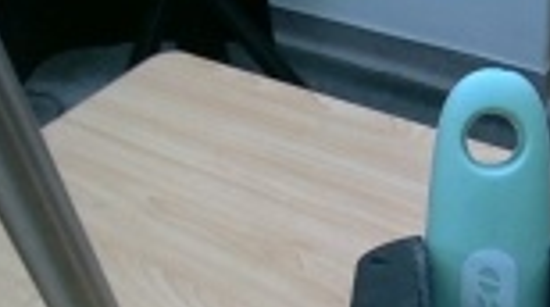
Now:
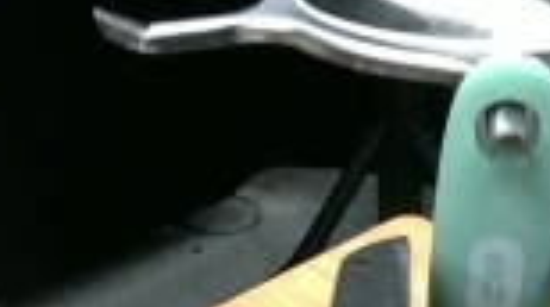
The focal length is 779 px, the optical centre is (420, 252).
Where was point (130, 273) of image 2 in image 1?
out of view
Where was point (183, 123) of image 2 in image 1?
out of view
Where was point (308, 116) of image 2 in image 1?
out of view
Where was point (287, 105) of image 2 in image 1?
out of view
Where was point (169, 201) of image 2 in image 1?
out of view
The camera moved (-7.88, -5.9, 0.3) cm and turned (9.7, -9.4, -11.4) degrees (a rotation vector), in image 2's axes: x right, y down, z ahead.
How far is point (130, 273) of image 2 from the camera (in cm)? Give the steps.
In image 1: out of view, so can't triangulate
Depth by eye: about 178.4 cm
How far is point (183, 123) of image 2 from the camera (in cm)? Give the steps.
In image 1: out of view, so can't triangulate
Depth by eye: about 173.7 cm
